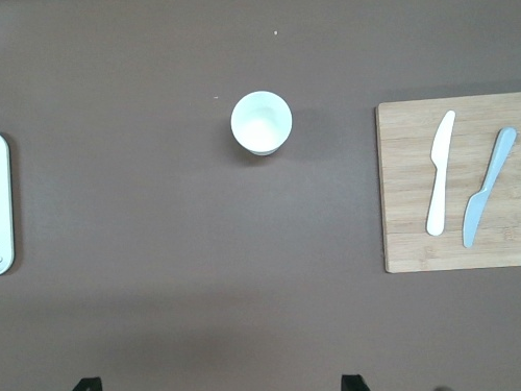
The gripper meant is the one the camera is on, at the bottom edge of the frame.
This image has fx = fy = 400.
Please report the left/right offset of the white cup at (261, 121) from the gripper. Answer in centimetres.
3.2 cm right
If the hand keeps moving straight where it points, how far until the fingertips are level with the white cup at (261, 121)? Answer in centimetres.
about 41.4 cm
